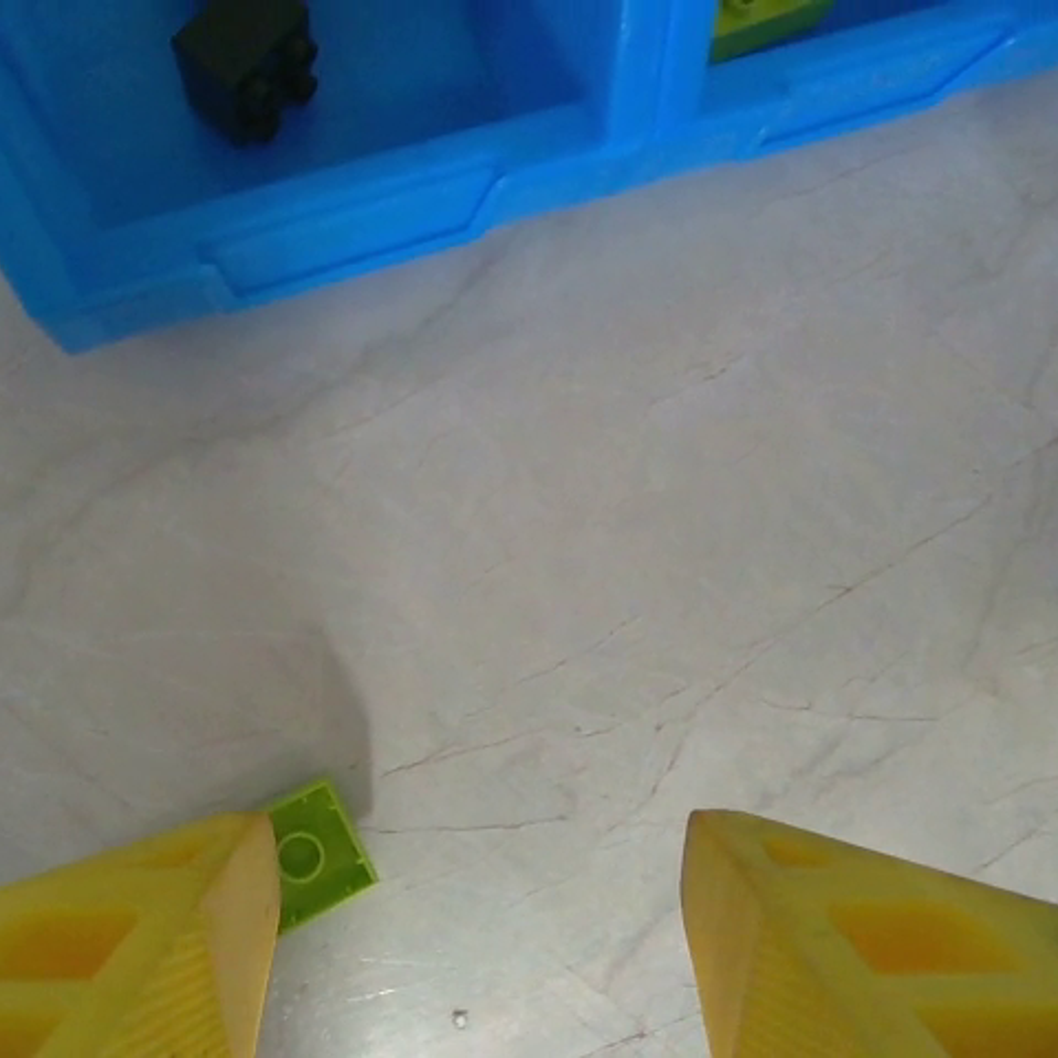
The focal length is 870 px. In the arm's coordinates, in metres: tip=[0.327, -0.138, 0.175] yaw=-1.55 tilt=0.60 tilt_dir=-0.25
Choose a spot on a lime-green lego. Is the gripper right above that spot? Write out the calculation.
Lime-green lego: at (325, 869)
Spot straight below the gripper: (375, 724)
Offset right in the image ≈ -0.014 m
Offset up in the image ≈ -0.037 m
Image right, in the arm's axes = (cos(yaw), sin(yaw)) = (cos(-1.55), sin(-1.55)) = (0.021, -1.000)
Image up, in the arm's axes = (-sin(yaw), cos(yaw)) = (1.000, 0.021)
Move = offset right · image right + offset up · image up = -0.014 · (0.021, -1.000) + (-0.037) · (1.000, 0.021) = (-0.037, 0.013) m
New position = tip + move = (0.327, -0.138) + (-0.037, 0.013) = (0.290, -0.125) m
Distance to move = √((-0.037)² + 0.013²) = 0.039 m
Lined up (within 0.02 m)? 0.039 ≥ 0.02, so no
